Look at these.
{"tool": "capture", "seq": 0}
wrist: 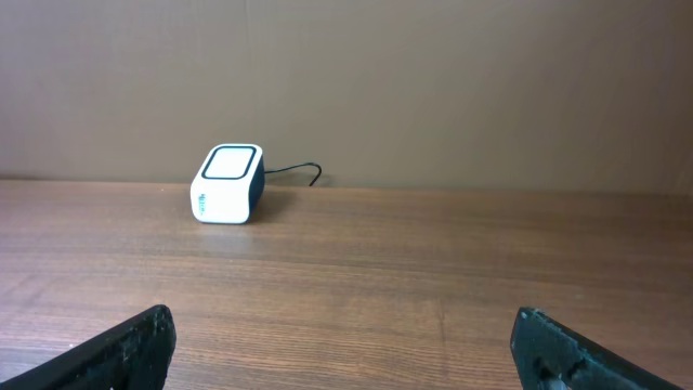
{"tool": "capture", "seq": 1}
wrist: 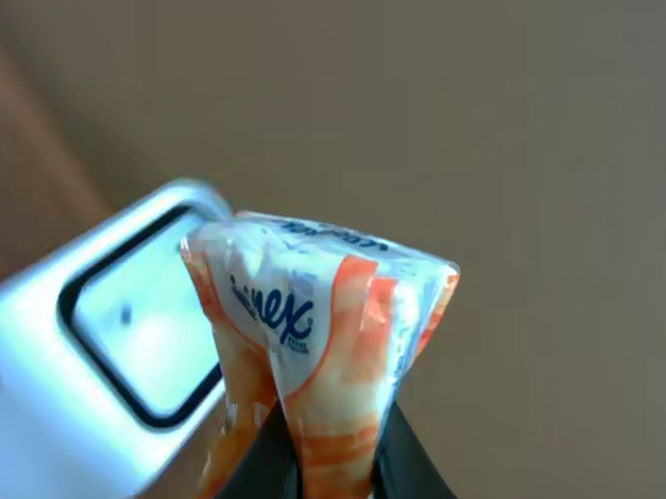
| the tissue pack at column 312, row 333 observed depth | 6.9 cm |
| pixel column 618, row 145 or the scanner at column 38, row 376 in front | The scanner at column 38, row 376 |
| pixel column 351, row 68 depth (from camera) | 23.5 cm |
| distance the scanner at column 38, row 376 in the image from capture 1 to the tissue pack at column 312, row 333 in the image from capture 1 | 13.4 cm |
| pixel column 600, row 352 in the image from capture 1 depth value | 28.2 cm |
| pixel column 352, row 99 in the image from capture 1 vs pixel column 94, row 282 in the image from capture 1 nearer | Pixel column 94, row 282 in the image from capture 1 |
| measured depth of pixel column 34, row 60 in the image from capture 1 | 26.3 cm |
